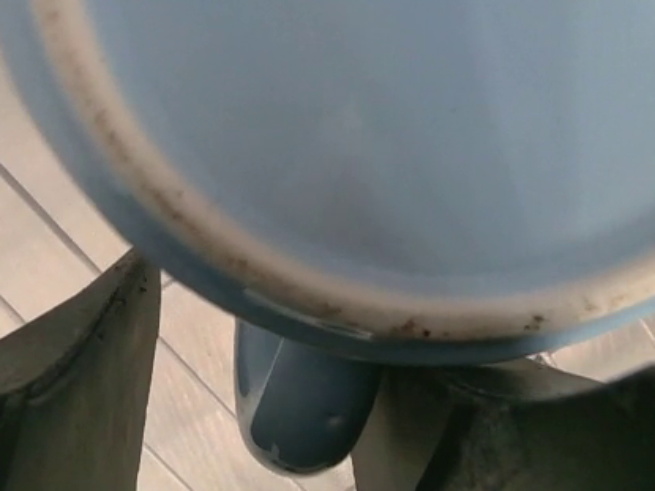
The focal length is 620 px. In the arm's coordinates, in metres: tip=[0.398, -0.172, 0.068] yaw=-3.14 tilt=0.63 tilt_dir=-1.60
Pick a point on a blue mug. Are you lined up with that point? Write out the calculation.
Blue mug: pixel (406, 38)
Going straight down, the gripper lands at: (243, 257)
Offset right in the picture ≈ 0.015 m
Offset up in the picture ≈ 0.053 m
Picture right, in the arm's axes = (cos(yaw), sin(yaw)) = (cos(-3.14), sin(-3.14)) = (-1.000, -0.002)
Picture up, in the arm's axes = (-sin(yaw), cos(yaw)) = (0.002, -1.000)
Move = offset right * picture right + offset up * picture up = 0.015 * (-1.000, -0.002) + 0.053 * (0.002, -1.000) = (-0.015, -0.053) m
Goal = tip + move = (0.398, -0.172) + (-0.015, -0.053) = (0.383, -0.225) m
Length of the move = sqrt((-0.015)^2 + (-0.053)^2) = 0.055 m
Lined up (within 0.02 m)? 0.055 >= 0.02, so no
